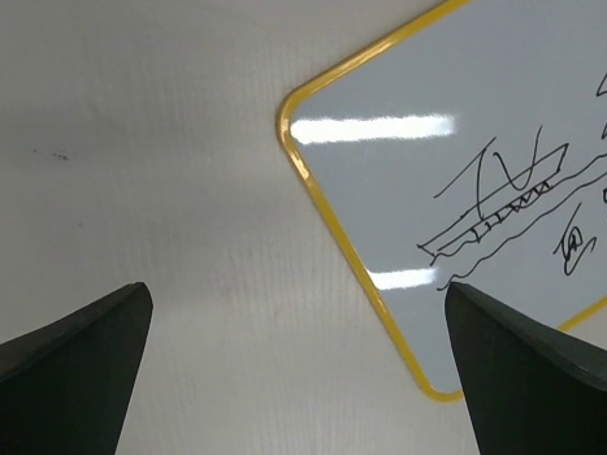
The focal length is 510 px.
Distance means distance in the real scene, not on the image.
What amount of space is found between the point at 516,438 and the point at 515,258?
218 mm

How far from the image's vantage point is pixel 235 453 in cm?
29.9

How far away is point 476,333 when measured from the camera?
0.125m

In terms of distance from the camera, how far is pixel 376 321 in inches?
11.61

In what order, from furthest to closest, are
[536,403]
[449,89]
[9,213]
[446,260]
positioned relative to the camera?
1. [446,260]
2. [449,89]
3. [9,213]
4. [536,403]

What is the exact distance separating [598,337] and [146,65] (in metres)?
0.318

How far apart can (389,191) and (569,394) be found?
7.91 inches

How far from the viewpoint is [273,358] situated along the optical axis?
0.288 metres

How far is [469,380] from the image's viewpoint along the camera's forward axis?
5.08 inches

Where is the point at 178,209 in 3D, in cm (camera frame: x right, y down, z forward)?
(-6.3, -0.9, 25.8)

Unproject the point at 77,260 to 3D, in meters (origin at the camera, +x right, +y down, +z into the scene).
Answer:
(-0.114, 0.017, 0.254)

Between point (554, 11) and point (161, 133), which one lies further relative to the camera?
point (554, 11)

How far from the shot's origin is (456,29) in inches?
10.34

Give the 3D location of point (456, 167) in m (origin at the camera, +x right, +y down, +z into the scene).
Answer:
(0.084, -0.033, 0.281)

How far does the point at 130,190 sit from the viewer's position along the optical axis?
9.89 inches

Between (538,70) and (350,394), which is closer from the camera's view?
(538,70)

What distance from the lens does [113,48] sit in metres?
0.235

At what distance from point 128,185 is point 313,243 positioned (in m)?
0.100

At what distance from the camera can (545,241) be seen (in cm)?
30.3

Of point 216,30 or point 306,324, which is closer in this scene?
point 216,30

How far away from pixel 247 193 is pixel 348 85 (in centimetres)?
7.5

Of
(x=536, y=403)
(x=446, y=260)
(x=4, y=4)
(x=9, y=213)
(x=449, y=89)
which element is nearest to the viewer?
(x=536, y=403)

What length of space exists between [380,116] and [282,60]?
0.189ft
